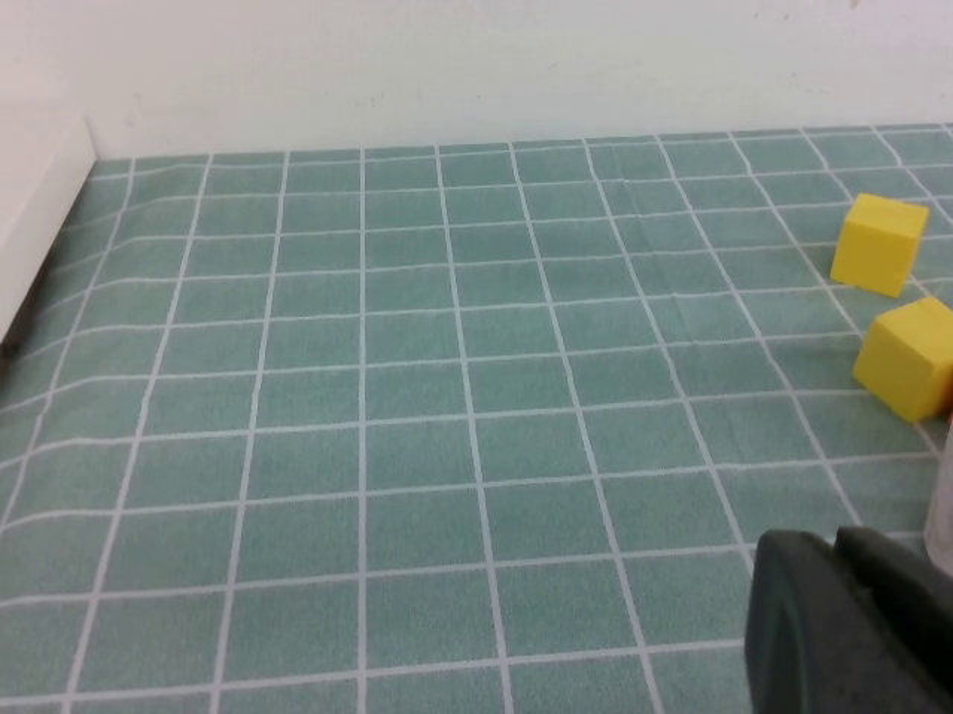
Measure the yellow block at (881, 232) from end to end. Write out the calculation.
True size ≈ 4.8 cm
Edge pixels: (864, 288), (892, 200)
Apparent size = √((892 − 864)² + (288 − 200)²) = 92 px
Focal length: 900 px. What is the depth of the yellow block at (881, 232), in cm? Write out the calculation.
Depth = focal length × true size ÷ apparent size = 900 × 4.8 ÷ 92 = 47.0 cm
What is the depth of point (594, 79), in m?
0.607
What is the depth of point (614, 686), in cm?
31.1
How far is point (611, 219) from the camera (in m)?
0.546
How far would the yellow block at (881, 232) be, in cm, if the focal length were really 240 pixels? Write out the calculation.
Depth = focal length × true size ÷ apparent size = 240 × 4.8 ÷ 92 = 12.5 cm
